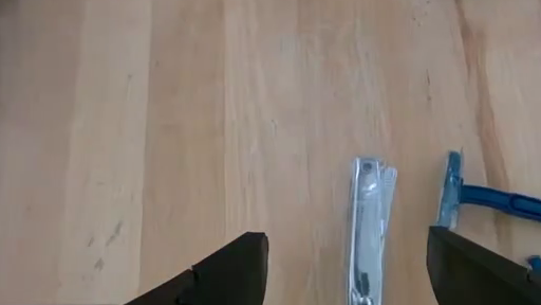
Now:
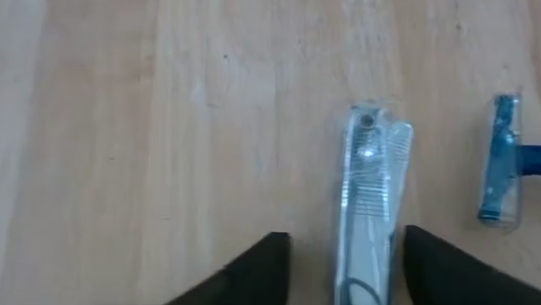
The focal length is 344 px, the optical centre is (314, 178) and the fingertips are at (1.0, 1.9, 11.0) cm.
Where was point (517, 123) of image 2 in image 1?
[460, 171]
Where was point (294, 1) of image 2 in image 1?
[317, 81]
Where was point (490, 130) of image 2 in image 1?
[445, 174]
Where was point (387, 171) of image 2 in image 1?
[380, 200]
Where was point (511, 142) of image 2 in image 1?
[456, 183]
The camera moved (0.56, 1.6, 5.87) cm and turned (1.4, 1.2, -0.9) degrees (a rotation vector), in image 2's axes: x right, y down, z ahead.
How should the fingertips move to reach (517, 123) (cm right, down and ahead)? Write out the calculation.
In image 1: (460, 171)
Lens distortion: small
Corrected for the turn = (460, 171) rotated by (-1.4, -1.2, 0.9) degrees = (452, 182)
Parallax in x = 452 - 517 = -65 px
Pixels from centre = 452 - 314 = 138 px
Depth = (focal length * move right - pixels from centre * move ahead) / parallax = (344 * 0.56 - 138 * 5.87) / (-65) = (192.64 - 810.06) / (-65) = -617.42 / (-65) = 9.5 cm
Right of the camera = (x - centre x) * depth / focal length = (517 - 314) * 9.5 / 344 = 5.6 cm
Down from the camera = (y - centre y) * depth / focal length = (123 - 178) * 9.5 / 344 = -1.5 cm
Offset = (right, down, depth) - fingertips = (5.6, -1.5, 9.5) - (1.0, 1.9, 11.0) = (4.6, -3.4, -1.5) cm
Is that point where the fingertips would close? no
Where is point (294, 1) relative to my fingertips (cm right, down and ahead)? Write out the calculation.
In image 1: (317, 81)
Lens distortion: small
Corrected for the turn = (317, 81) rotated by (-1.4, -1.2, 0.9) degrees = (311, 90)
Parallax in y = 90 - 1 = 89 px
Pixels from centre = 90 - 178 = -88 px
Depth = (focal length * move down - pixels from centre * move ahead) / parallax = (344 * 1.6 - (-88) * 5.87) / 89 = (550.4 - (-516.56)) / 89 = 1066.96 / 89 = 12.0 cm
Right of the camera = (x - centre x) * depth / focal length = (294 - 314) * 12.0 / 344 = -0.7 cm
Down from the camera = (y - centre y) * depth / focal length = (1 - 178) * 12.0 / 344 = -6.2 cm
Offset = (right, down, depth) - fingertips = (-0.7, -6.2, 12.0) - (1.0, 1.9, 11.0) = (-1.7, -8.1, 1.0) cm
Is that point where the fingertips would close? no
